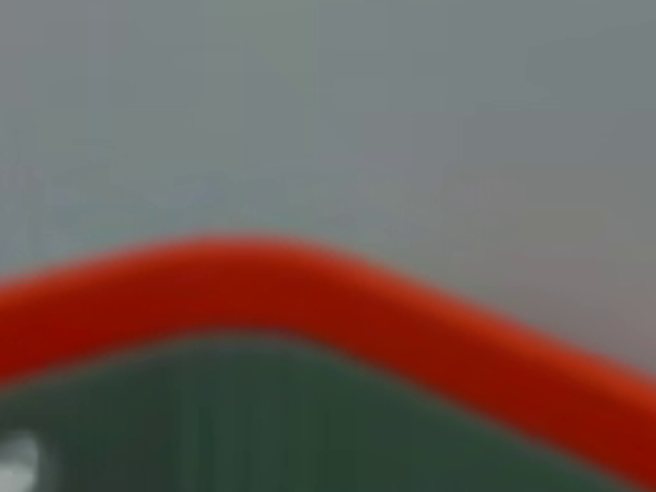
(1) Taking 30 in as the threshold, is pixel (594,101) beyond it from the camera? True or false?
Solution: False.
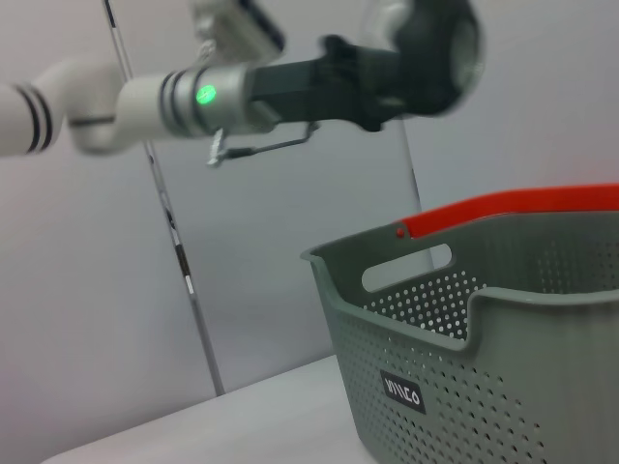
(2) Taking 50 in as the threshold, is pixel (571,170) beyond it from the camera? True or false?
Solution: False.
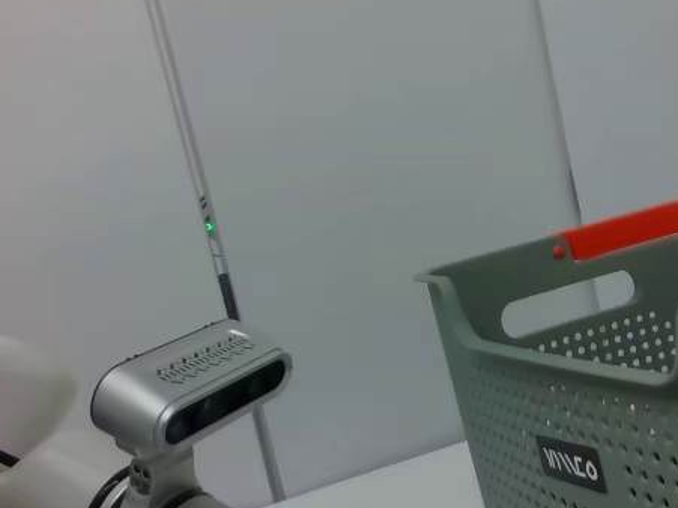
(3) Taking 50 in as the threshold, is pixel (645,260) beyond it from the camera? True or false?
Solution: False.
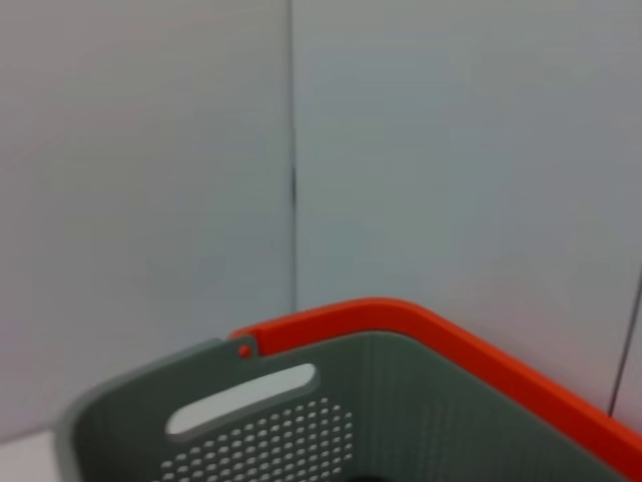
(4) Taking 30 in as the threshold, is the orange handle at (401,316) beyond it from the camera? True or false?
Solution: False.
